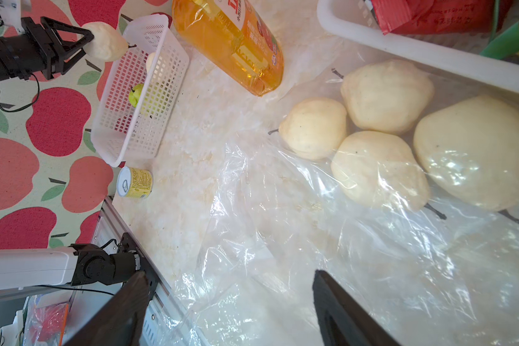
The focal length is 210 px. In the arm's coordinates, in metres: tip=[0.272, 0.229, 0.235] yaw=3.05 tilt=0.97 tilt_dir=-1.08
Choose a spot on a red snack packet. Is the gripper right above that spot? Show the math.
Red snack packet: pixel (416, 7)
Where the gripper would land: (341, 253)
Offset right in the picture ≈ 0.102 m
Offset up in the picture ≈ 0.178 m
Picture right, in the arm's axes = (cos(yaw), sin(yaw)) = (cos(3.05), sin(3.05)) = (-0.996, 0.091)
Picture up, in the arm's axes = (-sin(yaw), cos(yaw)) = (-0.091, -0.996)
Move = offset right × picture right + offset up × picture up = 0.102 × (-0.996, 0.091) + 0.178 × (-0.091, -0.996) = (-0.118, -0.168) m
Target = tip + move = (0.272, 0.229) + (-0.118, -0.168) = (0.154, 0.061) m
Distance to move = √((-0.118)² + (-0.168)²) = 0.205 m
Lined up (within 0.02 m)? 0.205 ≥ 0.02, so no
